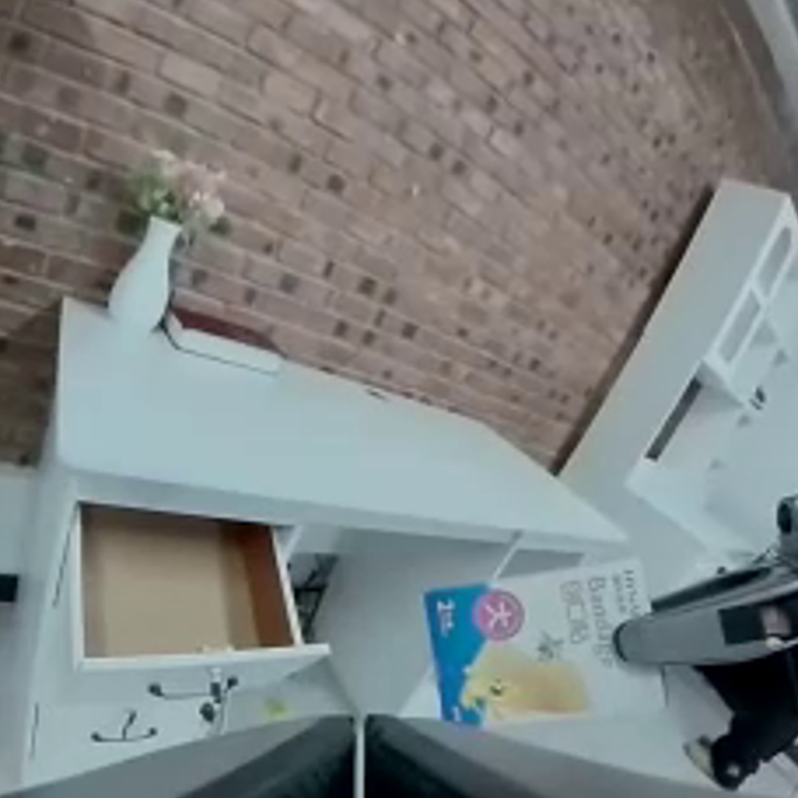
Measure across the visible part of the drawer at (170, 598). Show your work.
Actual size ≈ 31.3 cm
Endpoints: (69, 605), (289, 590)
Size in the image = √((289 − 69)² + (605 − 590)²) = 221 px
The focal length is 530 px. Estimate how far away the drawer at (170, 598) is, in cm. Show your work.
Depth = focal length × actual size / size in the image = 530 × 31.3 / 221 = 75.1 cm
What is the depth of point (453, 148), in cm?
122.2
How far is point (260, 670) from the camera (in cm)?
67.1
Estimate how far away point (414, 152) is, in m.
1.18
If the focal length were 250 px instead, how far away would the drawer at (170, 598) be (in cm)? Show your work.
Depth = focal length × actual size / size in the image = 250 × 31.3 / 221 = 35.4 cm
